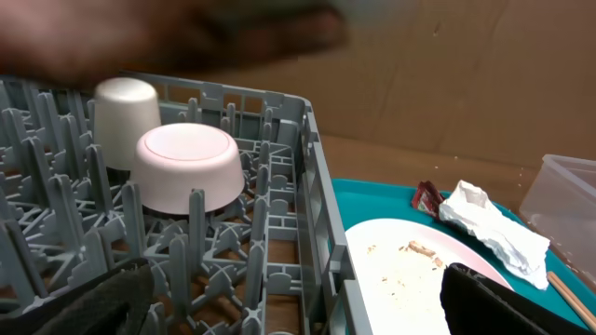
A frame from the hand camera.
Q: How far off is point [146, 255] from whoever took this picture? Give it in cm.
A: About 26.7 centimetres.
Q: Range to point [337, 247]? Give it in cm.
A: Maybe 20.5 centimetres.
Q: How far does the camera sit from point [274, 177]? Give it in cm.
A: The depth is 41.4 centimetres.
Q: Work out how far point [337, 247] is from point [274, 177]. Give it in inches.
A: Around 8.7 inches, point to point.
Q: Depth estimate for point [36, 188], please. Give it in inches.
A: Close to 11.6 inches.
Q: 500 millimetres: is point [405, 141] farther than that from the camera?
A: yes
